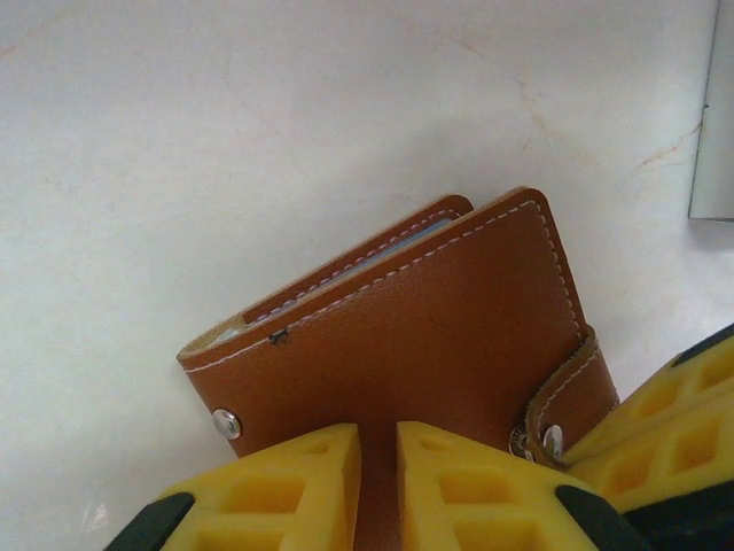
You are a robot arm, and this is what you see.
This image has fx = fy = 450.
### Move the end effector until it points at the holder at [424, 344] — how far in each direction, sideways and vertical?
right 10mm; up 19mm

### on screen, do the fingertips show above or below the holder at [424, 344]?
below

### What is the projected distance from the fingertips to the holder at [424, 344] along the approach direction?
9mm

